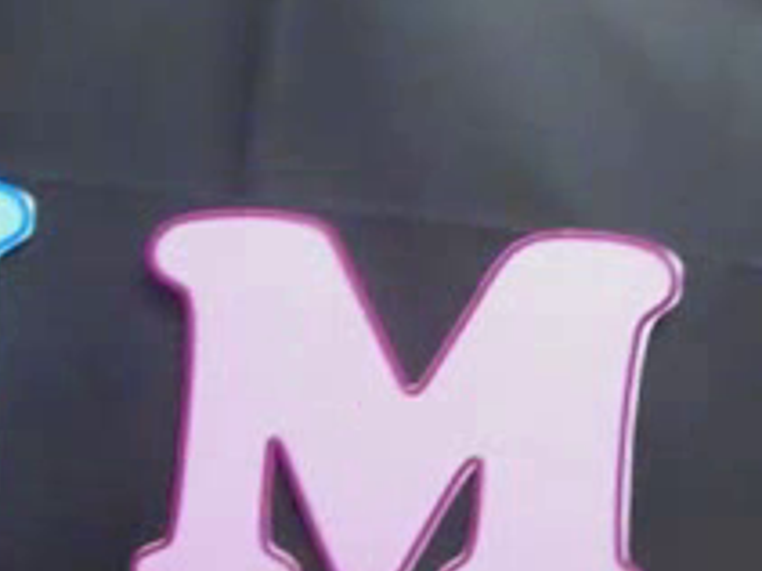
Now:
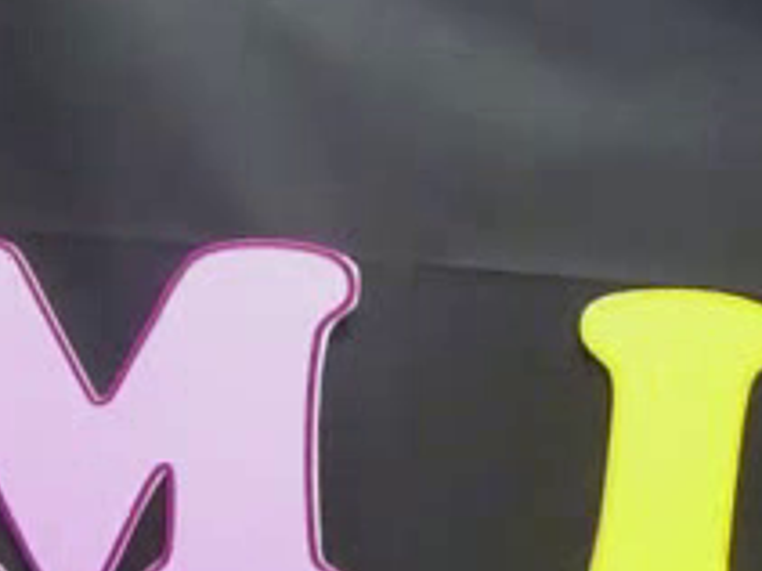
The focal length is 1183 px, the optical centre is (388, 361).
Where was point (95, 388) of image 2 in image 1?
[407, 376]
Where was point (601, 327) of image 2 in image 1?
out of view
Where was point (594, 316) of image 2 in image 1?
out of view
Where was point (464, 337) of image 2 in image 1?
out of view
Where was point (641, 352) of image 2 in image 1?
out of view
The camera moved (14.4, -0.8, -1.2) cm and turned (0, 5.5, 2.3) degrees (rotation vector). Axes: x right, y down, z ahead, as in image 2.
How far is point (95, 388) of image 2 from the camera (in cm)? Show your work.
Match in image 1: (407, 376)
Lens distortion: small
Without the rotation = (407, 376) rotated by (0, -5.5, -2.3) degrees = (294, 378)
Parallax in x = 294 - 95 = 199 px
Pixels from centre = 294 - 388 = -94 px
Depth = (focal length × move right - pixels from centre × move ahead) / parallax = (1183 × 14.4 - (-94) × (-1.2)) / 199 = (17035.2 - 112.8) / 199 = 16922.4 / 199 = 85.0 cm
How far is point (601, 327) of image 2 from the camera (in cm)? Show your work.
Match in image 1: out of view, so can't triangulate
Depth by eye ≈ 89.2 cm
